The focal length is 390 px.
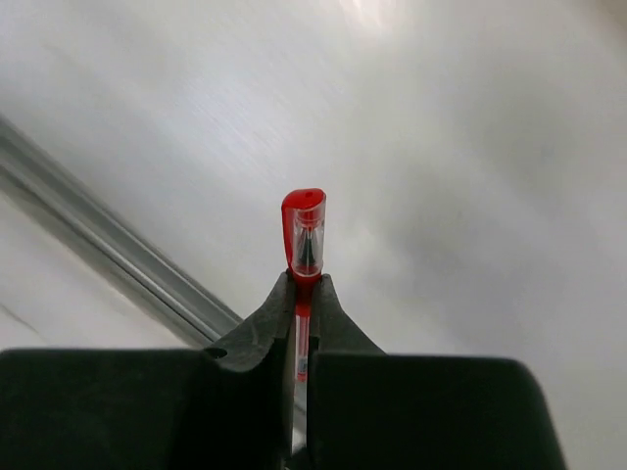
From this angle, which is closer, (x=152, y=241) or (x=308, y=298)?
(x=308, y=298)

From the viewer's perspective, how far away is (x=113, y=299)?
362 millimetres

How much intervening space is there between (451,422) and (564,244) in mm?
261

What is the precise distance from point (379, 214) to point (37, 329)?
0.397 m

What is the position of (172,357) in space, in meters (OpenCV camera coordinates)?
(-0.013, 0.011, 0.033)

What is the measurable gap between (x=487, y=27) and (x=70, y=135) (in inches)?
12.13

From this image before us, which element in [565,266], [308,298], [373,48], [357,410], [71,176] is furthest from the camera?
[71,176]

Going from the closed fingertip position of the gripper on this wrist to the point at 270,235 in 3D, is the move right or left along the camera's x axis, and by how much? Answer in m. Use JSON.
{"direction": "left", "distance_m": 0.034}

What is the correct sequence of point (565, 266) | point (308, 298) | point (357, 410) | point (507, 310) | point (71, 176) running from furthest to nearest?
point (71, 176)
point (507, 310)
point (565, 266)
point (308, 298)
point (357, 410)

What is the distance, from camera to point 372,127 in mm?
245

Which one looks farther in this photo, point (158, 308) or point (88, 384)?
point (158, 308)

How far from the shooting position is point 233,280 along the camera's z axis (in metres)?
0.324

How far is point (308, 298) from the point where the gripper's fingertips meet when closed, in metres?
0.035

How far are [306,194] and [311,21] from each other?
159 millimetres

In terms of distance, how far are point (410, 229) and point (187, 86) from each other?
183 mm

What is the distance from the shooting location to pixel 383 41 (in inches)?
8.77

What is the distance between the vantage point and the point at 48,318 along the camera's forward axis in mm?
401

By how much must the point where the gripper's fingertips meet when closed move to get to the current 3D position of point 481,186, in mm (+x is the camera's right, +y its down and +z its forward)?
(107, -48, 94)

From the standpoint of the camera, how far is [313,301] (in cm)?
11.3

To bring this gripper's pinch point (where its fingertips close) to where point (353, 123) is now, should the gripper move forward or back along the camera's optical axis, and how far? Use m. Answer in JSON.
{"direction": "forward", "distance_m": 0.097}

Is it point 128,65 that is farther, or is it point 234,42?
point 128,65

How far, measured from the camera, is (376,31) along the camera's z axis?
0.727ft

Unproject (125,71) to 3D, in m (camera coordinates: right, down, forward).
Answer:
(-0.139, -0.113, 0.269)

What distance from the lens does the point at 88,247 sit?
1.155 ft

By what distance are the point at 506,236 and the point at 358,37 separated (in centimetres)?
15.7

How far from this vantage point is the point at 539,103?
8.53 inches

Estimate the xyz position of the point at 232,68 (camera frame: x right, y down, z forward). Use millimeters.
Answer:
(-59, -107, 250)
